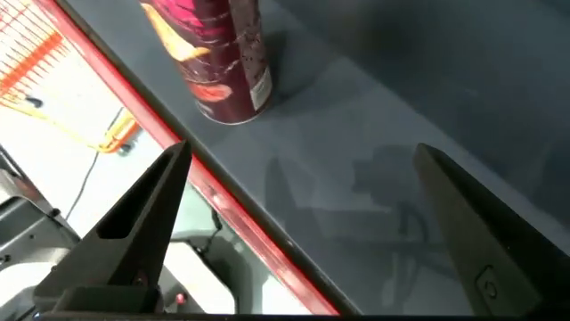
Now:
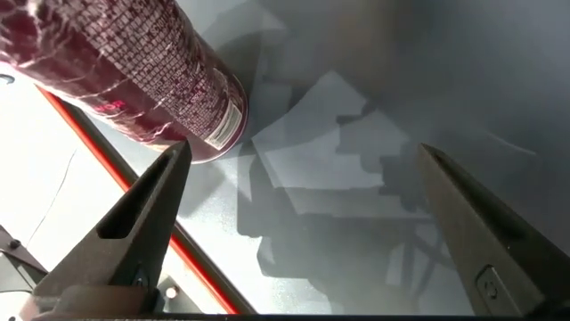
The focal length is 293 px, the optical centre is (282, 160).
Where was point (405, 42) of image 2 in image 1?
[400, 33]
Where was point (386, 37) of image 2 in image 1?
[385, 31]
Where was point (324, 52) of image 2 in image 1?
[336, 42]
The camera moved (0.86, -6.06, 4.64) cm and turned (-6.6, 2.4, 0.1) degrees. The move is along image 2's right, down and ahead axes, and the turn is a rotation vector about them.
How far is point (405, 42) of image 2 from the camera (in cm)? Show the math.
Same point in image 1: (400, 33)
Lens distortion: small
Without the rotation = (400, 33) rotated by (6.6, -2.4, -0.1) degrees = (392, -7)
Parallax in y = -7 - 42 = -49 px
Pixels from centre = -7 - 160 = -167 px
Depth = (focal length * move down - pixels from centre * move ahead) / parallax = (293 * (-6.06) - (-167) * 4.64) / (-49) = (-1775.58 - (-774.88)) / (-49) = -1000.7 / (-49) = 20.4 cm
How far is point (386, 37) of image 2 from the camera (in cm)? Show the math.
Same point in image 1: (385, 31)
Lens distortion: small
Without the rotation = (385, 31) rotated by (6.6, -2.4, -0.1) degrees = (377, -10)
Parallax in y = -10 - 37 = -47 px
Pixels from centre = -10 - 160 = -170 px
Depth = (focal length * move down - pixels from centre * move ahead) / parallax = (293 * (-6.06) - (-170) * 4.64) / (-47) = (-1775.58 - (-788.8)) / (-47) = -986.78 / (-47) = 21.0 cm
